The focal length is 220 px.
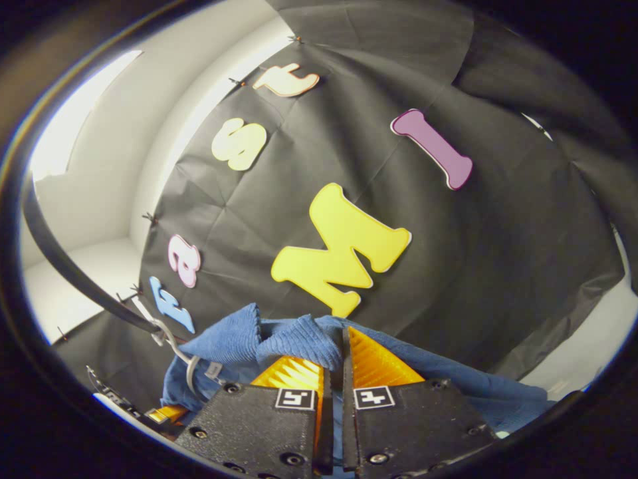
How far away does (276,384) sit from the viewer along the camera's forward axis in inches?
3.05

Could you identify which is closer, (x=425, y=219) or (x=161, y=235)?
(x=425, y=219)

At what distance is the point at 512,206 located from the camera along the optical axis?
443 millimetres

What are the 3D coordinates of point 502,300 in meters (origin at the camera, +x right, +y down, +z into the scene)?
(0.603, 0.228, 0.486)

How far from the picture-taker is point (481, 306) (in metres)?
0.507

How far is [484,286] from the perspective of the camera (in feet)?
1.636

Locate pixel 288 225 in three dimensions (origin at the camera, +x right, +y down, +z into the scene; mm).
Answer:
(-91, -48, 630)

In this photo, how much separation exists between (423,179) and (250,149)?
0.574m

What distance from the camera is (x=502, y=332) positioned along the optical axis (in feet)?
1.607

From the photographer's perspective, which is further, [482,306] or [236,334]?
[482,306]

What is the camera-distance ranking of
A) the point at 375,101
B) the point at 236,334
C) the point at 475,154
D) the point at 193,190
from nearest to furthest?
the point at 236,334, the point at 475,154, the point at 375,101, the point at 193,190

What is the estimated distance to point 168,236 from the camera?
792 millimetres

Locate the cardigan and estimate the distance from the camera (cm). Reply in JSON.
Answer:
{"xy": [296, 342], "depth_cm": 11.3}

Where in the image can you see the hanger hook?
(174, 346)

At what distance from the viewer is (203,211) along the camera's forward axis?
73.3 cm

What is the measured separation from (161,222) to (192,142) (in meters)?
0.442

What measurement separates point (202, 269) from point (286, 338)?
0.765 m

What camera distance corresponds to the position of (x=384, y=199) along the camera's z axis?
0.549m

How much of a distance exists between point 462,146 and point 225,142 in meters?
0.824
